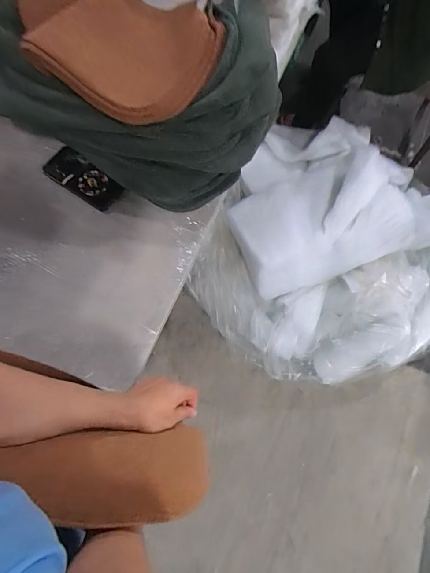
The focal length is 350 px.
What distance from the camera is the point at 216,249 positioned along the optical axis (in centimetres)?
117.7

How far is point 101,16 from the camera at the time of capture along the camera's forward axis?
1.821 feet

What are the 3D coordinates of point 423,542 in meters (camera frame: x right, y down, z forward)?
(0.735, 0.903, 1.237)

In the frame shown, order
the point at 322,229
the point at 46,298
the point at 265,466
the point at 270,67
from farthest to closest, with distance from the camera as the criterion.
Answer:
the point at 265,466 > the point at 322,229 > the point at 46,298 > the point at 270,67

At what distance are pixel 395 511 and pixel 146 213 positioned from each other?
1.31 metres

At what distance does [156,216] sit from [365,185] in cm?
72.5

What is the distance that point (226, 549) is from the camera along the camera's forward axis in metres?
1.17

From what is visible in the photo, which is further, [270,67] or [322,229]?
[322,229]

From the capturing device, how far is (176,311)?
1.38m

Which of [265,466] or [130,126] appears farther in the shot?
[265,466]

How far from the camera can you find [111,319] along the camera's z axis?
0.65m

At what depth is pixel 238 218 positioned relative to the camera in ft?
3.70

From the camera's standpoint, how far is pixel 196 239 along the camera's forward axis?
2.342ft

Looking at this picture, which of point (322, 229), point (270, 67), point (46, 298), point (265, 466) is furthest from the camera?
point (265, 466)

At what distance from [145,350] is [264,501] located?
35.67 inches

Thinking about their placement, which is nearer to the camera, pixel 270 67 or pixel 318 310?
pixel 270 67

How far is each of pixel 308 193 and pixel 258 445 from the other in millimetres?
917

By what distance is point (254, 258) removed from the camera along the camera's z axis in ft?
3.56

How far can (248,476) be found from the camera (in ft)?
4.12

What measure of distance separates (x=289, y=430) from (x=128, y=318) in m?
0.92

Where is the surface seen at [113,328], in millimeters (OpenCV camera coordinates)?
(-185, 77, 642)

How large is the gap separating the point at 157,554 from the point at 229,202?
1.23 meters

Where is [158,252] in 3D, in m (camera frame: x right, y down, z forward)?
(-0.113, -0.068, 0.697)
